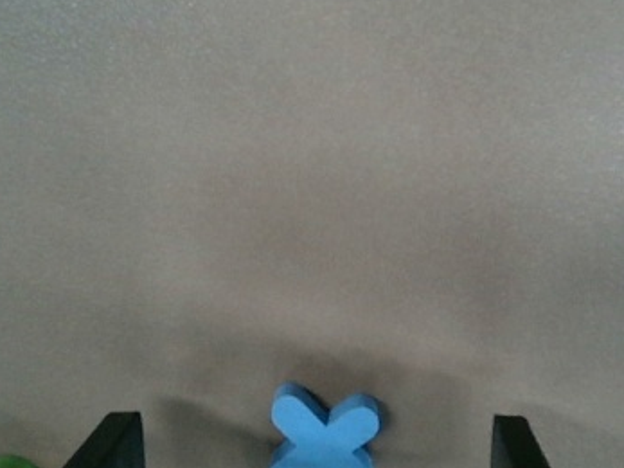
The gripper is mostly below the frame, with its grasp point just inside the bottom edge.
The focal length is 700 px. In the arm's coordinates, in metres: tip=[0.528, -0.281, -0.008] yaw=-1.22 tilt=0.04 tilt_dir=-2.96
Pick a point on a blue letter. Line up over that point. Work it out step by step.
Blue letter: at (324, 443)
Spot straight below the gripper: (316, 464)
Offset right in the picture ≈ 0.003 m
Offset up in the picture ≈ 0.008 m
Picture right, in the arm's axes = (cos(yaw), sin(yaw)) = (cos(-1.22), sin(-1.22)) = (0.344, -0.939)
Picture up, in the arm's axes = (-sin(yaw), cos(yaw)) = (0.939, 0.344)
Move = offset right × picture right + offset up × picture up = 0.003 × (0.344, -0.939) + 0.008 × (0.939, 0.344) = (0.009, 0.000) m
New position = tip + move = (0.528, -0.281) + (0.009, 0.000) = (0.537, -0.281) m
Length of the move = √(0.009² + 0.000²) = 0.009 m
Lined up to begin with (within 0.02 m)? 0.009 < 0.02, so yes
